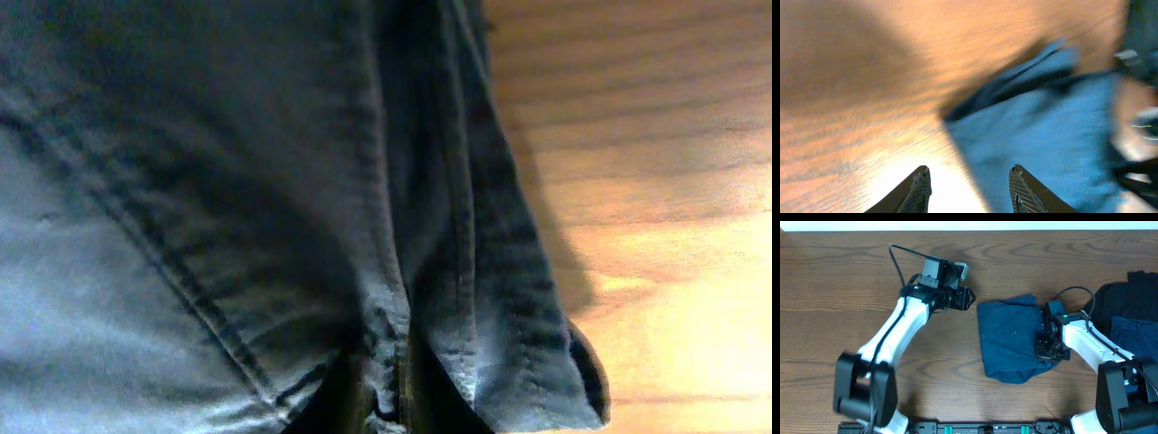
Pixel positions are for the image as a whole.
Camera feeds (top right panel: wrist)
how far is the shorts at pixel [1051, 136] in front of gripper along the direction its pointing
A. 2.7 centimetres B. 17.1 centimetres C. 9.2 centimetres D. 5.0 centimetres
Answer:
B
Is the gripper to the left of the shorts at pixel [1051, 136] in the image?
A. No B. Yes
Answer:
B
